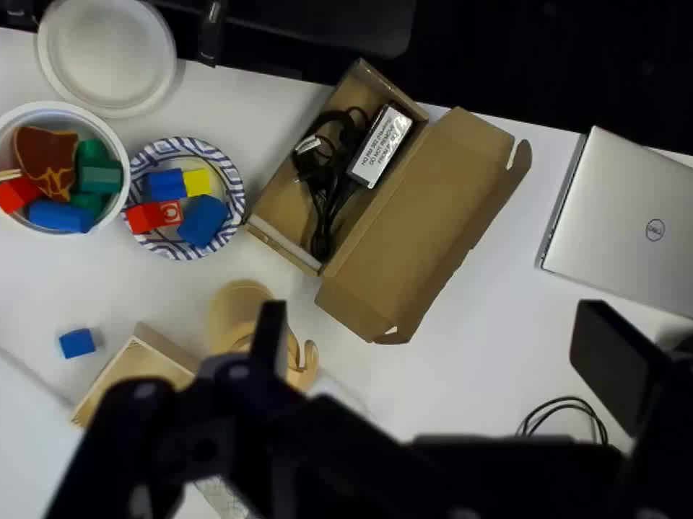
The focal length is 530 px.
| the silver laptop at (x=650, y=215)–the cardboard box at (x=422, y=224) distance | 40.0 cm |
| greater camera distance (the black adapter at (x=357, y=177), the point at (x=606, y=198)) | the point at (x=606, y=198) |
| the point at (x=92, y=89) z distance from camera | 62.7 cm |
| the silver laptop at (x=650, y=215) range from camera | 86.9 cm |
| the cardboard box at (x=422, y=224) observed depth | 74.8 cm |
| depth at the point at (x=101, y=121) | 58.6 cm |
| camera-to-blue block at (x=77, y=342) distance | 65.9 cm |
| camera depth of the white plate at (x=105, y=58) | 62.6 cm |
